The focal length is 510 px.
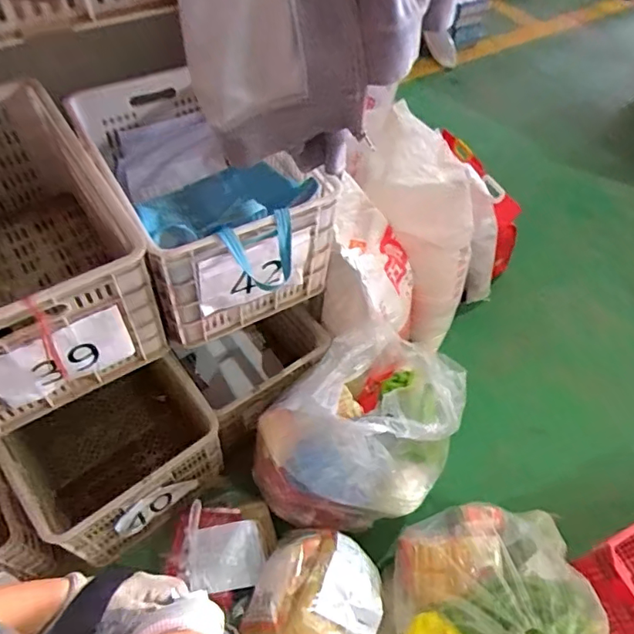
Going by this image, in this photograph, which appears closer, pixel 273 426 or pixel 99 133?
pixel 99 133

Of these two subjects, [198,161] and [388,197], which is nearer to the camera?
[198,161]

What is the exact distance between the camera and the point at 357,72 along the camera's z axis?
1.823ft

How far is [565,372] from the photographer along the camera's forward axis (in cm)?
173.8

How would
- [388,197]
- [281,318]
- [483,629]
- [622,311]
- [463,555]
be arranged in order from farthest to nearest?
[622,311] → [281,318] → [388,197] → [463,555] → [483,629]

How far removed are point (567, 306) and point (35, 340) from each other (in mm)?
1756

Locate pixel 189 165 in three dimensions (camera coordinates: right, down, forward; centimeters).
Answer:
(-28.6, -34.0, 115.1)

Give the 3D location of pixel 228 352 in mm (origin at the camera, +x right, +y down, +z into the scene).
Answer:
(-279, 113, 1621)

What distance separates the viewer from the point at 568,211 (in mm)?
2125

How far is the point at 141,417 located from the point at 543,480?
3.840ft

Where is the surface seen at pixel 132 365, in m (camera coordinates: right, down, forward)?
(-0.334, 0.087, 0.927)

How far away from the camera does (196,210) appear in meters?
1.016

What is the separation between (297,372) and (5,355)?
2.484 feet

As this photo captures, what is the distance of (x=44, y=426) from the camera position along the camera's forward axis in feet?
4.732

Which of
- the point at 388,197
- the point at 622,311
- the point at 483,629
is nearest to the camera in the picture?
the point at 483,629

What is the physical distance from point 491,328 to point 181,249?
1281 millimetres

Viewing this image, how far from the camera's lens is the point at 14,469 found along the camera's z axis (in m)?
1.115

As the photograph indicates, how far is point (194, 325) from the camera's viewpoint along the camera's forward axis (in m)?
0.922

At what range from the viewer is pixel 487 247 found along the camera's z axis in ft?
5.137

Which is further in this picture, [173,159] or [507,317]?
[507,317]

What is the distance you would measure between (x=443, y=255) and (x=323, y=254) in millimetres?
544

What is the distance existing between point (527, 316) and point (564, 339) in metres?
0.148

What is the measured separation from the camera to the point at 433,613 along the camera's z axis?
108.4 centimetres
